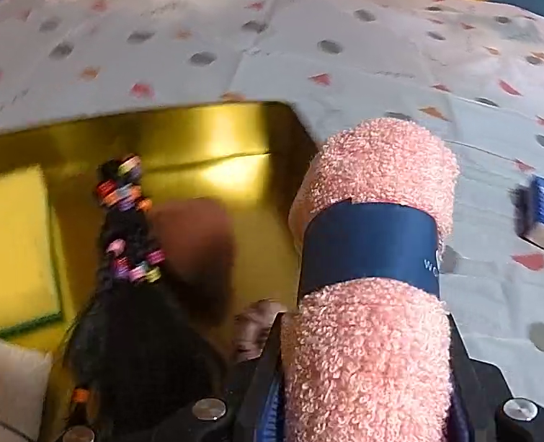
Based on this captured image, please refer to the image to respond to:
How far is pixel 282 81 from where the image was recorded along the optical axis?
45.5cm

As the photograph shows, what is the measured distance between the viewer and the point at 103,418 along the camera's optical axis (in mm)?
190

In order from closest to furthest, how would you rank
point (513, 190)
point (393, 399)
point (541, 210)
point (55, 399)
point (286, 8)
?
point (393, 399), point (55, 399), point (541, 210), point (513, 190), point (286, 8)

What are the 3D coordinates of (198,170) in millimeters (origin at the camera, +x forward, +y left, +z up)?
(342, 58, 39)

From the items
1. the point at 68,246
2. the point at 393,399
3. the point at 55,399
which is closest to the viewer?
the point at 393,399

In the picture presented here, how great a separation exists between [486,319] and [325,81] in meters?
0.310

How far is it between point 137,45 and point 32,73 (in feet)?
0.427

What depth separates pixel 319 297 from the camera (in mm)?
101

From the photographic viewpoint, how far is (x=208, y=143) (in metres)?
0.339

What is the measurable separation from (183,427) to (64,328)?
0.665 ft

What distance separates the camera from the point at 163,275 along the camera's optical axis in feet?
0.803

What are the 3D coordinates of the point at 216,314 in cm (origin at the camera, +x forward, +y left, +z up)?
(26.0, 3.4, -5.5)

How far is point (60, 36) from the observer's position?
1.610 ft

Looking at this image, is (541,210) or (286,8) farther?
(286,8)

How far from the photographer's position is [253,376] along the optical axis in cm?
9.2

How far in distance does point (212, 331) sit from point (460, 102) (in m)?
0.408

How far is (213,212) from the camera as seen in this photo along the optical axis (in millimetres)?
258

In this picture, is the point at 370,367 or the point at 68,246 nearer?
the point at 370,367

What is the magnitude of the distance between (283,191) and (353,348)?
0.836ft

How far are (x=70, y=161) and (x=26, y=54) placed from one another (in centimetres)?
26.0

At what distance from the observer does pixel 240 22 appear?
54.2 centimetres

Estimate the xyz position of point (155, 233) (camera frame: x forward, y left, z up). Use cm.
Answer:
(24.9, 6.7, -0.8)

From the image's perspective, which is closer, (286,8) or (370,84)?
(370,84)
